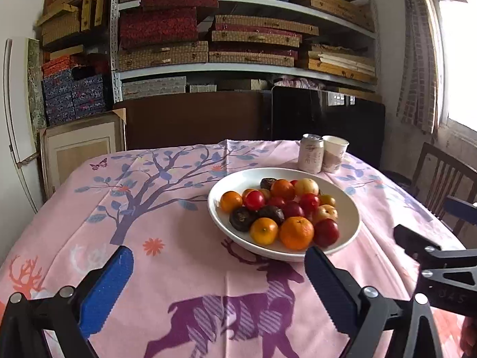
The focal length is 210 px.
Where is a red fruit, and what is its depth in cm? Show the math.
Pixel: (254, 201)
Opposite edges: (247, 208), (262, 193)
Size in the image = sqrt((262 - 247)^2 + (208 - 193)^2) = 21 px
True size ≈ 3.4 cm
Distance from the camera = focal length * true size / size in the image = 210 * 3.4 / 21 = 34.0 cm
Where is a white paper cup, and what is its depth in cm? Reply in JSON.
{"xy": [335, 146], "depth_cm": 44.6}
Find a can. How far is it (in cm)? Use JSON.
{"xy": [310, 153], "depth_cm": 46.2}
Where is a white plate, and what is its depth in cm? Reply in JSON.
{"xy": [238, 181], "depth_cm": 40.5}
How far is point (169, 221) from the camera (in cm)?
33.3
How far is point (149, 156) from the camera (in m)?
0.578
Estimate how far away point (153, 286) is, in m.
0.225
